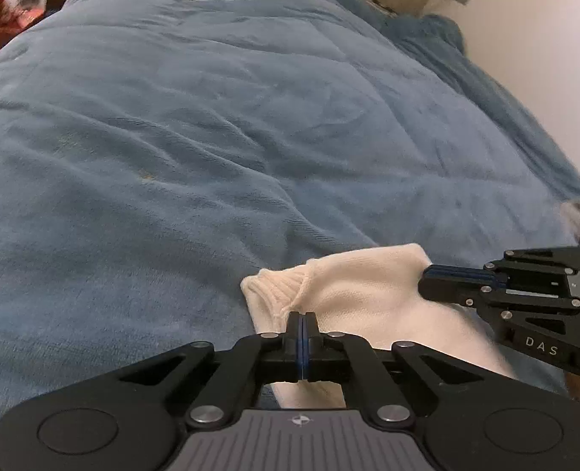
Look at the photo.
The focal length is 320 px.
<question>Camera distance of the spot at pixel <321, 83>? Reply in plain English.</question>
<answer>The depth of the spot at pixel <321, 83> is 38.2 cm.</answer>
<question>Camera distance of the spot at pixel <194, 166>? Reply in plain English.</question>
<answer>The depth of the spot at pixel <194, 166> is 23.1 cm.</answer>
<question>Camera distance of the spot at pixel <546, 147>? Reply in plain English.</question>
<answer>The depth of the spot at pixel <546, 147> is 76.3 cm.</answer>
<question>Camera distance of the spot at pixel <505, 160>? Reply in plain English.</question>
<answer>The depth of the spot at pixel <505, 160> is 40.3 cm.</answer>
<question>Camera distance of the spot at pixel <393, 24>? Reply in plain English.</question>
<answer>The depth of the spot at pixel <393, 24> is 121.9 cm.</answer>
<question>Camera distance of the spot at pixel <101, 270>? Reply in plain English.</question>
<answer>The depth of the spot at pixel <101, 270> is 13.9 cm.</answer>
